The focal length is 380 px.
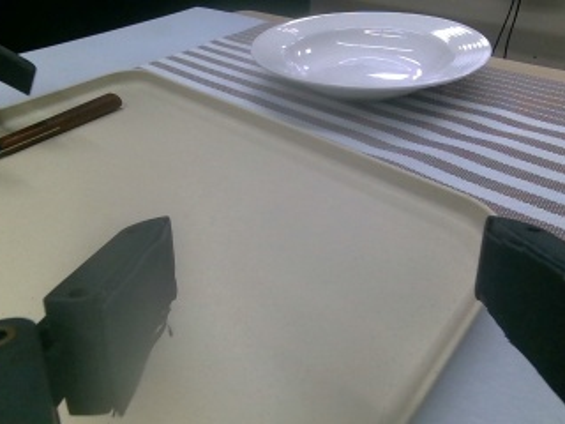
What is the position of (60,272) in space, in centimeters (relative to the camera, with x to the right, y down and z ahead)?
(-11.1, 3.1, 19.4)

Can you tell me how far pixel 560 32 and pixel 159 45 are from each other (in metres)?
1.27

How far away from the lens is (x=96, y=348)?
64 mm

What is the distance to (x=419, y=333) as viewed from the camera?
6.09 inches

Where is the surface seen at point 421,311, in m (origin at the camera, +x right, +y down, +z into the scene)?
(0.059, 0.043, 0.163)

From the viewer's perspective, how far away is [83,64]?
0.44 m

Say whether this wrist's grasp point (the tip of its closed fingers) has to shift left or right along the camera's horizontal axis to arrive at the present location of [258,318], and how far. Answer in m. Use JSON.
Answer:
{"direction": "left", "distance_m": 0.021}

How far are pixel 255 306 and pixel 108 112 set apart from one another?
24.6cm

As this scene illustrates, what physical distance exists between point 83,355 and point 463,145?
10.50 inches

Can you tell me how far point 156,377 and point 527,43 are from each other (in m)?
1.51

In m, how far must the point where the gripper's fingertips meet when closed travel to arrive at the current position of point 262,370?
0.07

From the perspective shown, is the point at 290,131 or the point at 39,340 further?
the point at 290,131

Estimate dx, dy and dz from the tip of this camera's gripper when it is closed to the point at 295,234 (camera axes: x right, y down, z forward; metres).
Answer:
(-0.004, 0.003, 0.093)

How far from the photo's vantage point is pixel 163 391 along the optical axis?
0.14m

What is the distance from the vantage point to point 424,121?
0.30m

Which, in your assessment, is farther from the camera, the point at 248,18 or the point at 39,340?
the point at 248,18

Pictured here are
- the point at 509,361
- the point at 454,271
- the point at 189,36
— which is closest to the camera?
the point at 509,361

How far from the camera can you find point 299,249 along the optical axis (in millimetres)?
195

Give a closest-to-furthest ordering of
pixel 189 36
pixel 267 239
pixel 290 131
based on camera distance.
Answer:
pixel 267 239 → pixel 290 131 → pixel 189 36

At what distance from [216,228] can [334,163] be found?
0.09m

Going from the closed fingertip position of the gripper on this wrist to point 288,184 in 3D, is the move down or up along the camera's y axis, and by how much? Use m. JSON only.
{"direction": "up", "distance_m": 0.025}

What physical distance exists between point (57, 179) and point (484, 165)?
0.28 metres

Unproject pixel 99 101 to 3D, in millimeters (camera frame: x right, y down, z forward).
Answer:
(-155, -94, 328)

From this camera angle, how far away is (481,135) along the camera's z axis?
0.28 metres

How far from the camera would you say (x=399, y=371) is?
0.14m

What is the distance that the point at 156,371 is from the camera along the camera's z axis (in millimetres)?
150

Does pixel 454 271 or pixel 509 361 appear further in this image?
pixel 454 271
